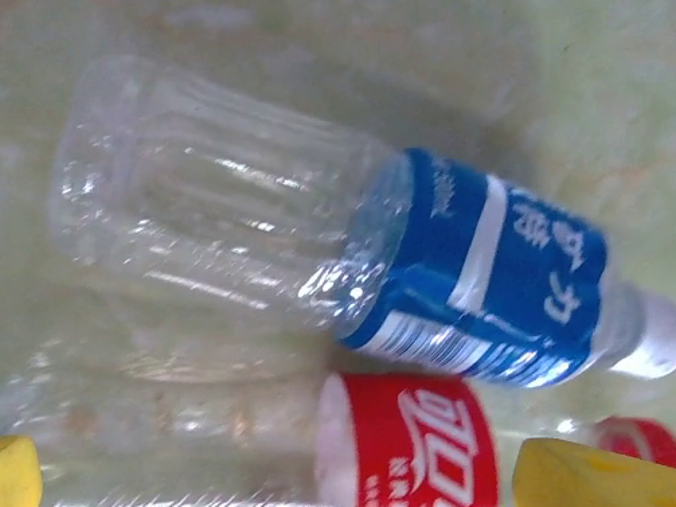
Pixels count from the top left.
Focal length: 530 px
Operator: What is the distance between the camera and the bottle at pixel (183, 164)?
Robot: 18.4 cm
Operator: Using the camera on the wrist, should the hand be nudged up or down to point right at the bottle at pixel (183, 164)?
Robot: up
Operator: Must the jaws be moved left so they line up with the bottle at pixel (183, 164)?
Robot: yep
